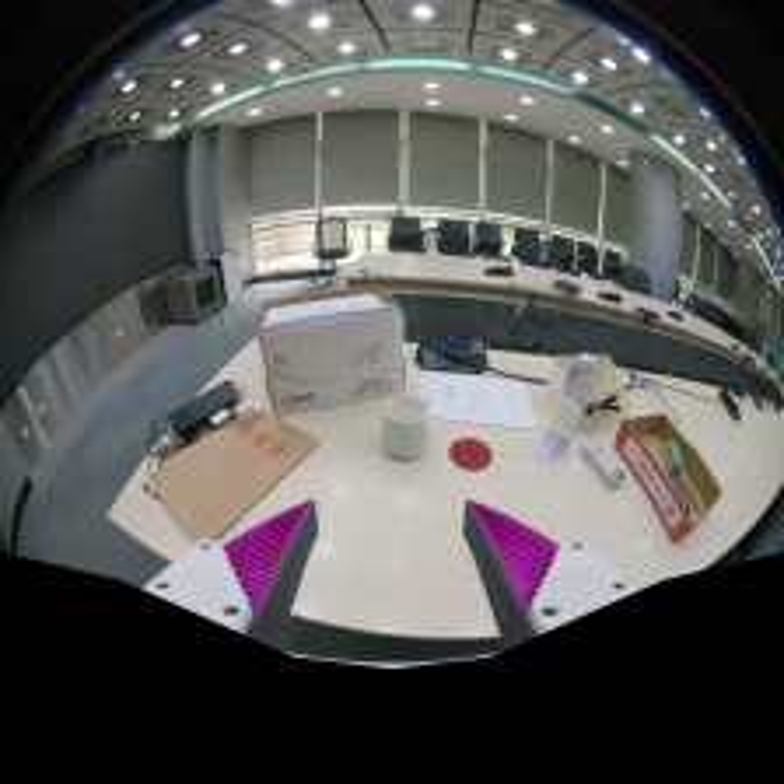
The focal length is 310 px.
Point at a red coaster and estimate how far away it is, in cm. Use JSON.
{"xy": [474, 453], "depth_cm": 60.6}
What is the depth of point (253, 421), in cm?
67.1
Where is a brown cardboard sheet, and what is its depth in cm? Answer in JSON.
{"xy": [236, 470], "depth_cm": 54.3}
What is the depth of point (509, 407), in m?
0.732
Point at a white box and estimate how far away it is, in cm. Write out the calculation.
Pixel: (330, 351)
Edges: (265, 360), (400, 338)
Apparent size = √((400 - 265)² + (360 - 338)²) = 137 px
Physical size ≈ 29.7 cm
Depth = focal length · physical size / apparent size = 310 · 29.7 / 137 = 67.2 cm
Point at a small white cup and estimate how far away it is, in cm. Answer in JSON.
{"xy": [407, 425], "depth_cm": 54.0}
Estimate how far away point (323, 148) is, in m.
3.704
